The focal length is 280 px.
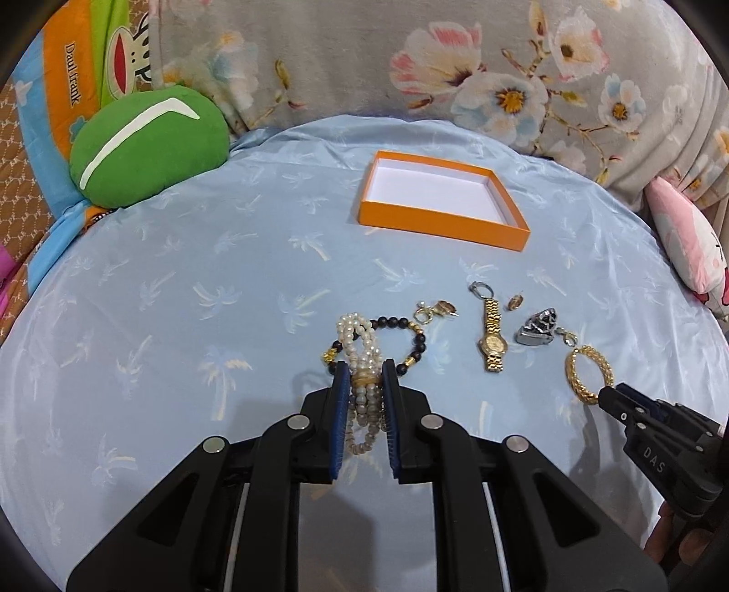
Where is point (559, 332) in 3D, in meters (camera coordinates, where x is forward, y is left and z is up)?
(0.218, -0.184, -0.034)

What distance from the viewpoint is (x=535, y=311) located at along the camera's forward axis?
0.780ft

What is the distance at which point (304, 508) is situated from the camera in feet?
0.390

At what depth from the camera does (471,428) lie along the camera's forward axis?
0.519 feet

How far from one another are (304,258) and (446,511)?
0.817ft

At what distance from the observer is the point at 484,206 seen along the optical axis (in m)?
0.384

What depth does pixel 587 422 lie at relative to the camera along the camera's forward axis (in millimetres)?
153

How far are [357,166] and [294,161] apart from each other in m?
0.112

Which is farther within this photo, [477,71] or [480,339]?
[477,71]

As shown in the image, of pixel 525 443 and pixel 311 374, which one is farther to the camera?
pixel 311 374

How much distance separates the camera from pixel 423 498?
0.126 m

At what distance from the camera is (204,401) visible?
15.6 cm

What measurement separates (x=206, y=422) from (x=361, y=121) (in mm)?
537

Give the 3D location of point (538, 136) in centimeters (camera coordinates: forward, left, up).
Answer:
(48.7, -41.0, 37.4)

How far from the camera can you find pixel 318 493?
126 millimetres

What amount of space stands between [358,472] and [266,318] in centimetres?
13.3

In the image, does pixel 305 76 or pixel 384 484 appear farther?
pixel 305 76

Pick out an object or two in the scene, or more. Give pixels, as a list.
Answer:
- pearl bracelet (360, 355)
